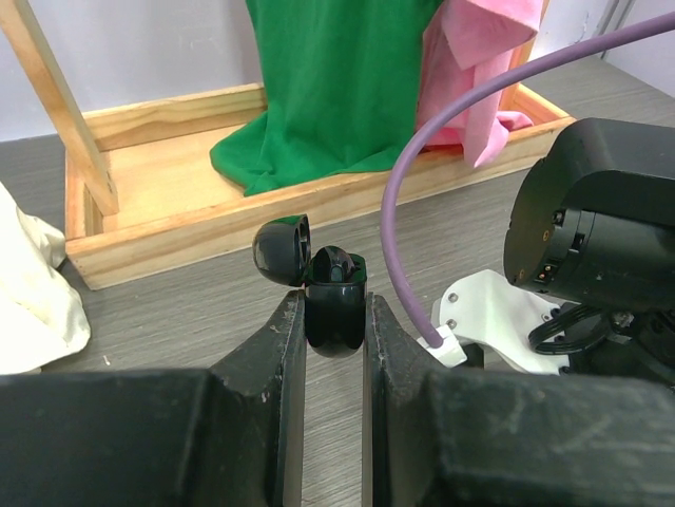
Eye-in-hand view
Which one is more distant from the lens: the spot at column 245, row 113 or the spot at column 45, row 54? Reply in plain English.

In terms of distance to the camera, between the spot at column 245, row 113 and the spot at column 45, row 54 the larger belongs to the spot at column 245, row 113.

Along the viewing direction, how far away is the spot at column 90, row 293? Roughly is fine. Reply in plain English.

From the lens, the spot at column 90, row 293 is about 37 centimetres away.

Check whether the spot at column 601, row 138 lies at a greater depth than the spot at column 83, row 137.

no

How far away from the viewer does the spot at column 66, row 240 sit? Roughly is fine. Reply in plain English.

Looking through the camera, the spot at column 66, row 240 is about 34 centimetres away.

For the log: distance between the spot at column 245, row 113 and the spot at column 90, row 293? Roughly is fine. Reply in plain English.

The spot at column 245, row 113 and the spot at column 90, row 293 sit about 30 centimetres from each other.

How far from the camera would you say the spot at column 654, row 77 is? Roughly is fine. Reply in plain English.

The camera sees the spot at column 654, row 77 at a depth of 72 centimetres.

